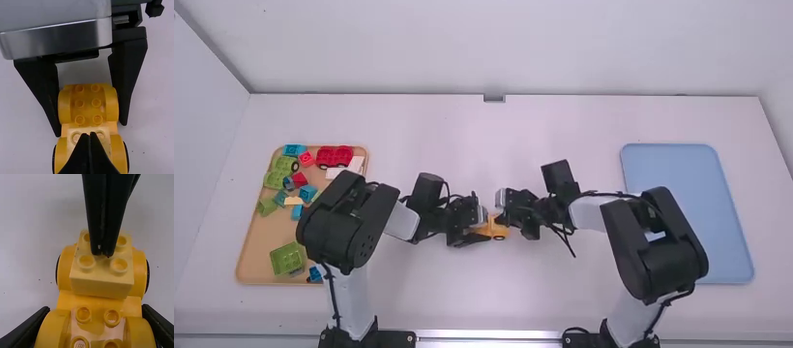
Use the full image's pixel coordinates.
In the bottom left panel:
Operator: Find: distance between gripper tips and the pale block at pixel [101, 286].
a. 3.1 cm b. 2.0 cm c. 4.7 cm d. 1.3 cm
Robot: a
